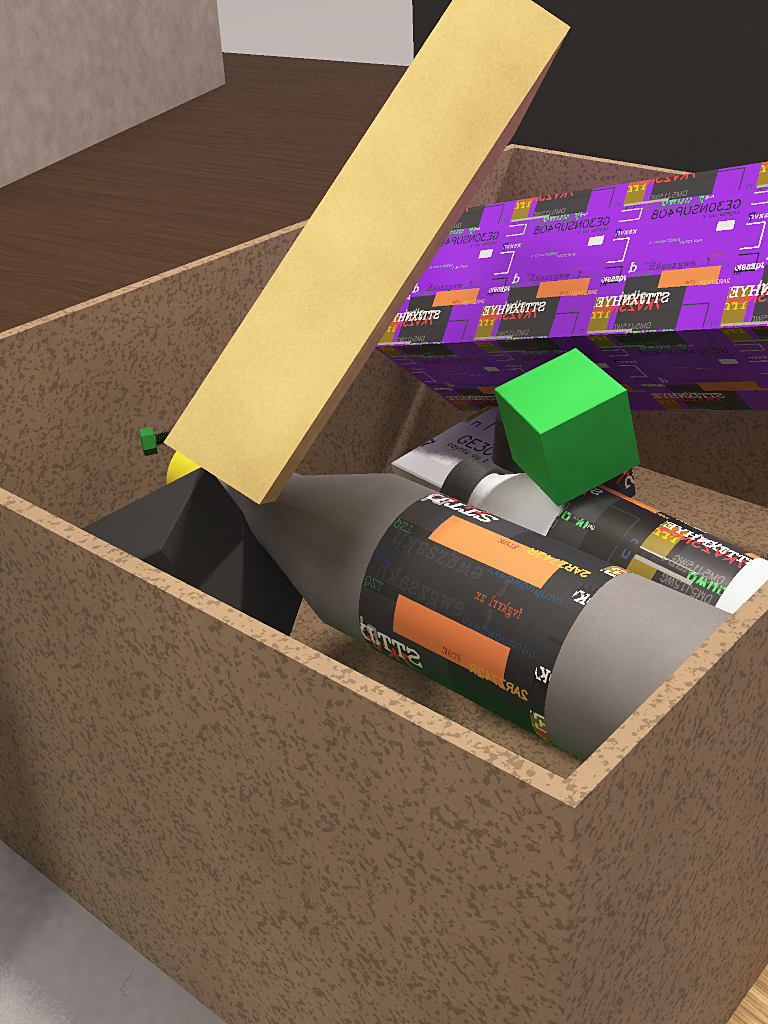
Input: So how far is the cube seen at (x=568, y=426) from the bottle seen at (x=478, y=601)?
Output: approx 3.6 inches
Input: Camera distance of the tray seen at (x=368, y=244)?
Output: 13.4 inches or so.
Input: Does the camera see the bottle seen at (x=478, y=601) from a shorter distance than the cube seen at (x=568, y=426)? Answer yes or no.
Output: Yes
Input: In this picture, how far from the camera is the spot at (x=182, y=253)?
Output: That's 129.5 inches.
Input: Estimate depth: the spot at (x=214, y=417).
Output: Its depth is about 13.3 inches.
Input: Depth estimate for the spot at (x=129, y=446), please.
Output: Approximately 19.9 inches.
